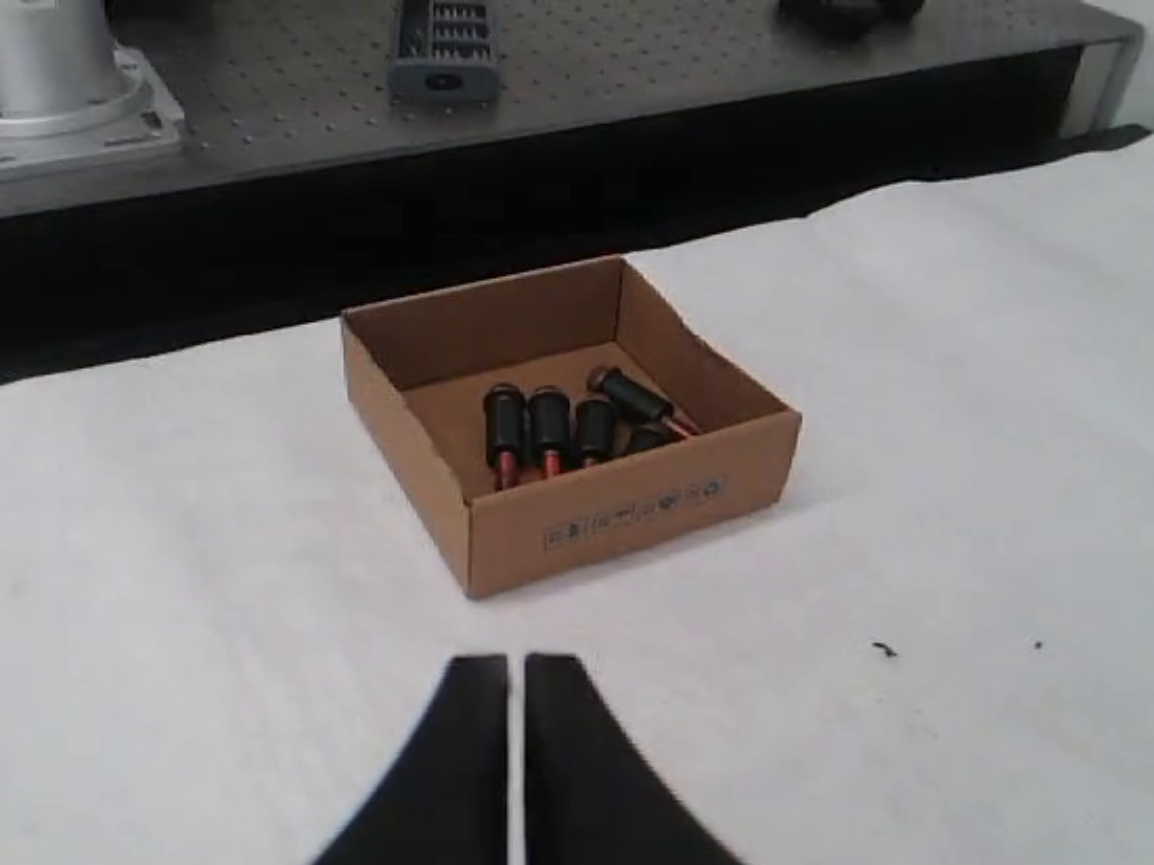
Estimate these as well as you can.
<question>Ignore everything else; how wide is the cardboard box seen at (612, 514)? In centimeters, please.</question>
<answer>15.5 centimeters</answer>
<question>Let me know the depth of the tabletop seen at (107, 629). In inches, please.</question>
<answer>15.1 inches</answer>
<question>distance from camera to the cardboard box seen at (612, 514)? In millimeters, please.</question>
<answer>397 millimeters</answer>
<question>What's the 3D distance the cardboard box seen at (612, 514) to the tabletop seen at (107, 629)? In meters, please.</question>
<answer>0.193 meters</answer>
